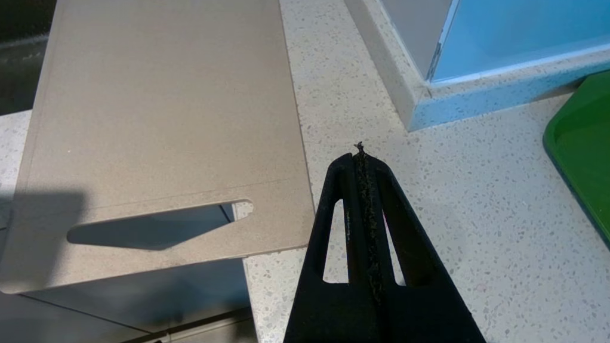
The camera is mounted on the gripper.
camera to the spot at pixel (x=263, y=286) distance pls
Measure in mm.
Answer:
about 286 mm
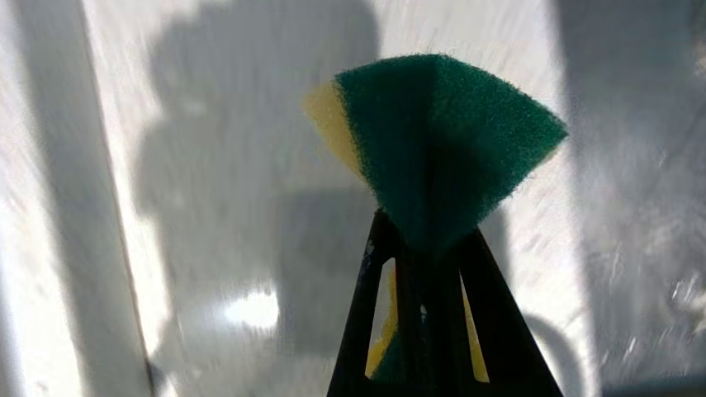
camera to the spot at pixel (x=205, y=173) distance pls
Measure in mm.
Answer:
about 186 mm
